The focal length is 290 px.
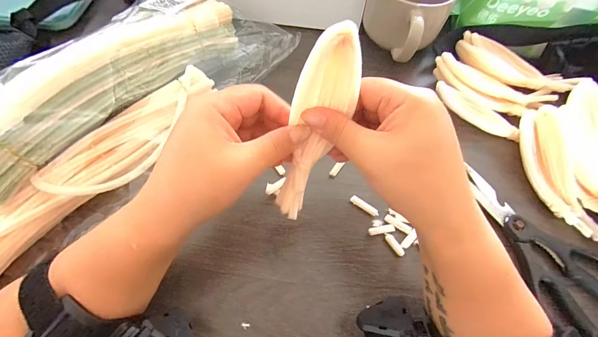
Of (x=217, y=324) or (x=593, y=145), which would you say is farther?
(x=593, y=145)

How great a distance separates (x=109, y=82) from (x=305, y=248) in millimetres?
246

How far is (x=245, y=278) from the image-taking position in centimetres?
26.8

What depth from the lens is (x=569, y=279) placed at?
275mm

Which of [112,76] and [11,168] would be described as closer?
[11,168]

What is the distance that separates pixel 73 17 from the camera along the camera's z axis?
1.350ft

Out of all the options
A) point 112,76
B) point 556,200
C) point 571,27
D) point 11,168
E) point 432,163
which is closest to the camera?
point 432,163

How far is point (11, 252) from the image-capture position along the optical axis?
24.7 cm

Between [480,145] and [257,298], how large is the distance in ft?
1.007

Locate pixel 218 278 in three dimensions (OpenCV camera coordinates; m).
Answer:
(-0.074, 0.101, 0.265)

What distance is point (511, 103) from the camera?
1.205 feet

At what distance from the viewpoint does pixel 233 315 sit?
251mm

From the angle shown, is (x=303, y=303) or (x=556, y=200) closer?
(x=303, y=303)

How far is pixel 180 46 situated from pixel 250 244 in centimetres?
22.7

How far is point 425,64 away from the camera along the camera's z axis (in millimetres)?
408

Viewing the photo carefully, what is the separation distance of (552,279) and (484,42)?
1.018ft

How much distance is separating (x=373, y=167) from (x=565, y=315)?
245mm

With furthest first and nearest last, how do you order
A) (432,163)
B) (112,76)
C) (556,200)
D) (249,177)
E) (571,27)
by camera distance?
(571,27) > (556,200) > (112,76) > (249,177) > (432,163)

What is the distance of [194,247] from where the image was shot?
0.275 meters

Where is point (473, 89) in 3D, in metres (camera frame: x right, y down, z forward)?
(0.225, -0.102, 0.374)

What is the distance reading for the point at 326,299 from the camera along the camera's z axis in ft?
0.858

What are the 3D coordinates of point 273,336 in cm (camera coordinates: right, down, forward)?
(-2.1, 14.1, 24.3)

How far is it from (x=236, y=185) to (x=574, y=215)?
346 millimetres
